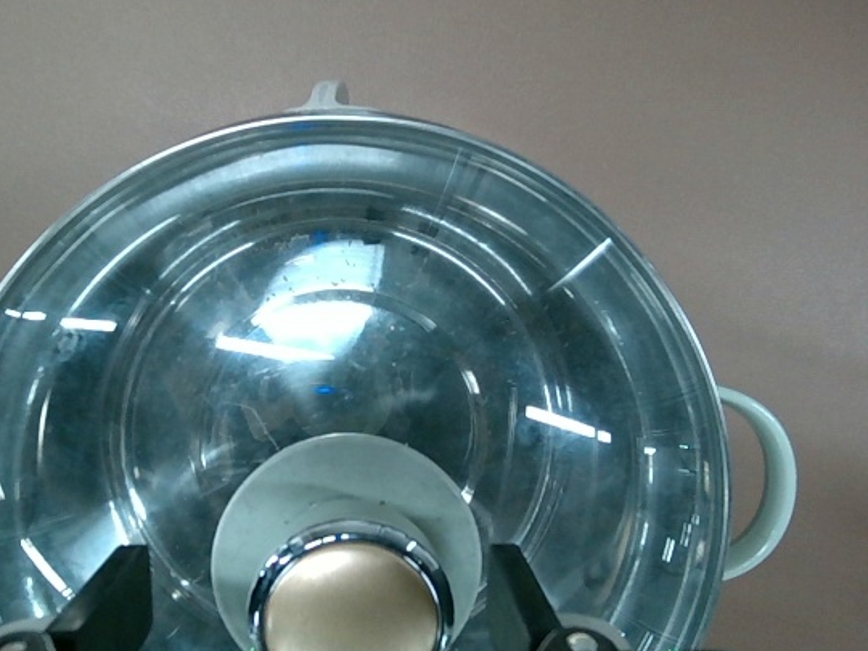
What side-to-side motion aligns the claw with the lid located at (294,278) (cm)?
Approximately 1.3 centimetres to the left.
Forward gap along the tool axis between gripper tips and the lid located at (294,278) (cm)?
The lid located at (294,278) is 6.6 centimetres ahead.
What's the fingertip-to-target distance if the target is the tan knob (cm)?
Distance is 3.1 centimetres.
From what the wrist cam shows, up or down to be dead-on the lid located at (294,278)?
Looks like up.
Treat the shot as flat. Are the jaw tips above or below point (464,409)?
The jaw tips appear below point (464,409) in the shot.
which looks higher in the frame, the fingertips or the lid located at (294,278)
The lid located at (294,278) is higher in the frame.
